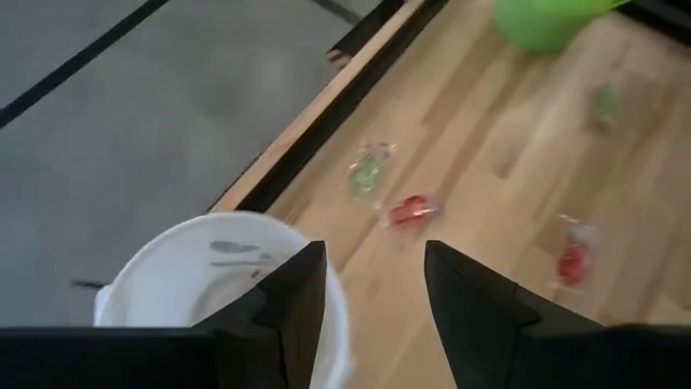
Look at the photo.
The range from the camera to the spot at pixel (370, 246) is 0.3 m.
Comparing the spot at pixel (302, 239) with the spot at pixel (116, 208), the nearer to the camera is the spot at pixel (302, 239).
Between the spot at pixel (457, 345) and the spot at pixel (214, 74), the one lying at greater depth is the spot at pixel (214, 74).
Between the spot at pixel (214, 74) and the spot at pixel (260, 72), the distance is 0.2 m.
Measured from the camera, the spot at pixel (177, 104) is 1.4 m away.
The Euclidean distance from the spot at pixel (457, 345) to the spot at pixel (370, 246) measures 0.3 m.
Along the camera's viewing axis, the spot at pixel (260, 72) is 1.5 m out.
